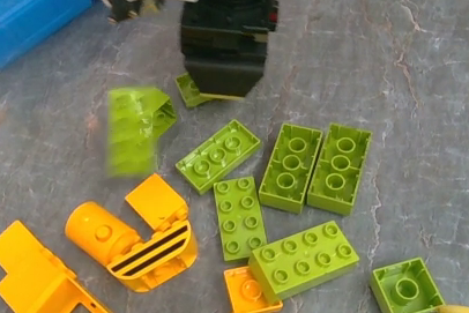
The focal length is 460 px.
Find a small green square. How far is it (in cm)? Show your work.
Position in the image: (403, 288)
Endpoints: (378, 302), (432, 278)
Apparent span = √((432 − 378)² + (302 − 278)²) = 59 px
Actual span ≈ 3.6 cm
Distance = focal length × actual span ÷ apparent span = 460 × 3.6 ÷ 59 = 28.1 cm
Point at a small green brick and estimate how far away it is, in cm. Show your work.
Position in the image: (313, 256)
Endpoints: (257, 279), (347, 242)
Apparent span = √((347 − 257)² + (279 − 242)²) = 97 px
Actual span ≈ 6.4 cm
Distance = focal length × actual span ÷ apparent span = 460 × 6.4 ÷ 97 = 30.4 cm
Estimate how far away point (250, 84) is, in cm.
34.0
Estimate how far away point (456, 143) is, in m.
0.344
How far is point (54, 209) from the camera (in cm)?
37.7
